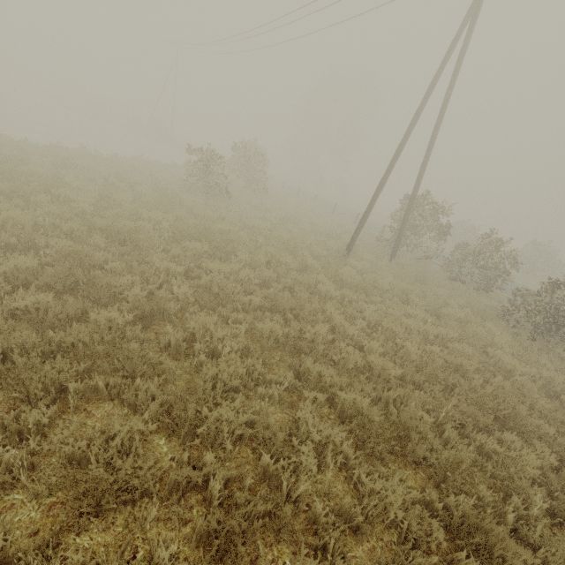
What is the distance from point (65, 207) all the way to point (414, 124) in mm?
12467

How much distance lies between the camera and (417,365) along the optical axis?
20.4ft

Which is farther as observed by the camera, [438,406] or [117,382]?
[438,406]

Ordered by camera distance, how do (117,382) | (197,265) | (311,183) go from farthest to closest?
(311,183), (197,265), (117,382)

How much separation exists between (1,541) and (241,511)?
178 cm

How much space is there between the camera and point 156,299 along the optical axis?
4.84 metres

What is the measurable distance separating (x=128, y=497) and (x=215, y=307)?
3936 mm

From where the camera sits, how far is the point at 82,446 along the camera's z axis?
282 cm

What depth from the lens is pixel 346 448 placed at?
11.8 feet

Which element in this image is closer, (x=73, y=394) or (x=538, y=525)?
(x=73, y=394)

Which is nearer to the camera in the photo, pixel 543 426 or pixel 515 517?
pixel 515 517

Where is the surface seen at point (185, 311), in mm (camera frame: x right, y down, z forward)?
(-2016, 598, 5891)

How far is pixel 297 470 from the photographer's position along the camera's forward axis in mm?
3359

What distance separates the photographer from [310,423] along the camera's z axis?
11.8 ft

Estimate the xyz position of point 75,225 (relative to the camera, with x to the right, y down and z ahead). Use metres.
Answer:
(-5.00, -1.37, 6.82)

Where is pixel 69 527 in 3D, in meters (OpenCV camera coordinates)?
(-1.89, 2.17, 2.50)

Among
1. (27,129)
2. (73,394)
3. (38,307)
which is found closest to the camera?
(73,394)

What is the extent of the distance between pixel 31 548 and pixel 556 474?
21.9 feet

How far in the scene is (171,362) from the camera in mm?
4059
